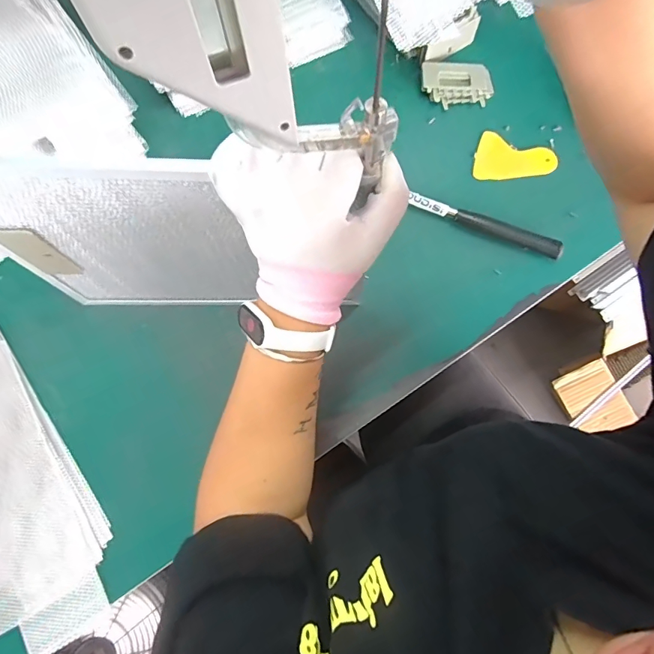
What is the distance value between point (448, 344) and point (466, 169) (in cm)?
24.0

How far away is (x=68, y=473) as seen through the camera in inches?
18.66

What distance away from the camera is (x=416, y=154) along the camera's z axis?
1.948 feet

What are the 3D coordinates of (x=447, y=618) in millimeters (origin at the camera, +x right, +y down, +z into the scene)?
(62, 150, 219)

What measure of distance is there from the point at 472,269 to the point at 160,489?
0.449m

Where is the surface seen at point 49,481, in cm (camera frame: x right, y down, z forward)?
(-30.7, 17.1, 47.1)

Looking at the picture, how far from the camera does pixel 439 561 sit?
9.74 inches

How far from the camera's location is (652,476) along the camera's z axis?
23.3 centimetres

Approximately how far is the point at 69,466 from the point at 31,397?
94 millimetres

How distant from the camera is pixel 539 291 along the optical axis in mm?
532

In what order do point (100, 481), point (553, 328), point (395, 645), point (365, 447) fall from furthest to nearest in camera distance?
point (553, 328) > point (365, 447) > point (100, 481) > point (395, 645)

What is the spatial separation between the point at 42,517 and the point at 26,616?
9.5 centimetres

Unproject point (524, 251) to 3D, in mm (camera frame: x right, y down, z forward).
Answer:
(247, -94, 531)

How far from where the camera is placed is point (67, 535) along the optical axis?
456mm

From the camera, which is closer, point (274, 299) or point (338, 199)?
point (338, 199)

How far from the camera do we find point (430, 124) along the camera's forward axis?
576 mm

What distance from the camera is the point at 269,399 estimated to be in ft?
1.077

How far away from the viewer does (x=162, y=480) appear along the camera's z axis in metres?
0.480

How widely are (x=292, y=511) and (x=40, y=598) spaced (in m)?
0.310

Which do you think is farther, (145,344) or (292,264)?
(145,344)

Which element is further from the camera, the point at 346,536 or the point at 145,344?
the point at 145,344

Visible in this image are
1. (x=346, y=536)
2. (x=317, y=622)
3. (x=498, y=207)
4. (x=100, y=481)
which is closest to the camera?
(x=317, y=622)

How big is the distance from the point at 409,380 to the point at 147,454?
0.314 m
